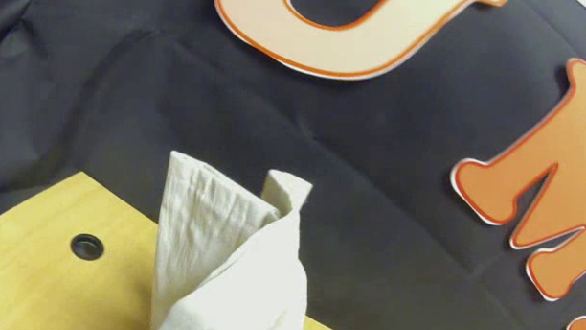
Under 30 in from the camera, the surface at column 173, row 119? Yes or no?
yes
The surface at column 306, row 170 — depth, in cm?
41.5 cm
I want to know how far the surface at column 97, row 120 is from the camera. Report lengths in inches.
18.1 in
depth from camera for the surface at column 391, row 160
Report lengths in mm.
376 mm
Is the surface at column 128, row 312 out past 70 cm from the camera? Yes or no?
no
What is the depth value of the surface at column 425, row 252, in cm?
40.6 cm
